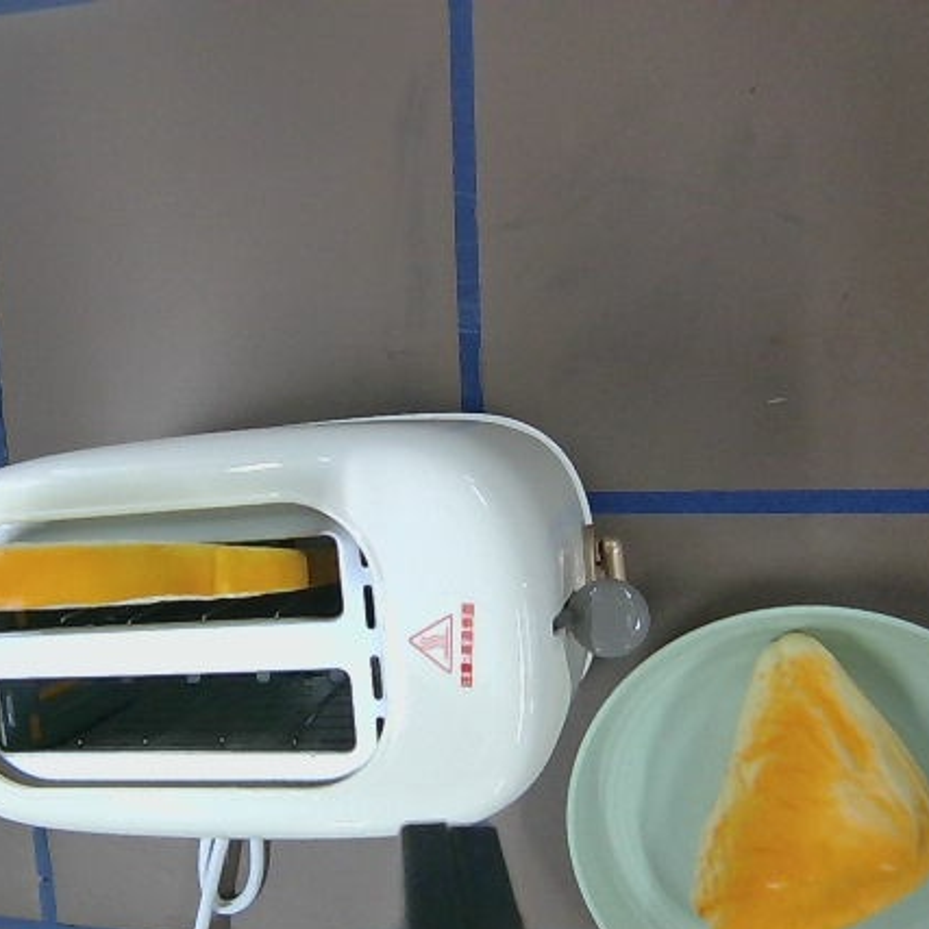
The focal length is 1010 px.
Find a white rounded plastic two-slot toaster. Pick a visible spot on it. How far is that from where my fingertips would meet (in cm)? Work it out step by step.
Where the fingertips would meet: pixel (448, 886), depth ~ 16.0 cm
White rounded plastic two-slot toaster: pixel (392, 695), depth ~ 30.4 cm
Ahead = object depth - fingertip depth = 30.4 - 16.0 = 14.4 cm
Right of the fingertips ~ -0.6 cm
Down from the fingertips ~ -0.6 cm
Distance = sqrt(ahead**2 + right**2 + down**2) = sqrt(14.4**2 + (-0.6)**2 + (-0.6)**2) = 14.4 cm
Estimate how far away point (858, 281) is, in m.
0.40
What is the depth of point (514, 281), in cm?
43.5
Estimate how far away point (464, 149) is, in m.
0.43
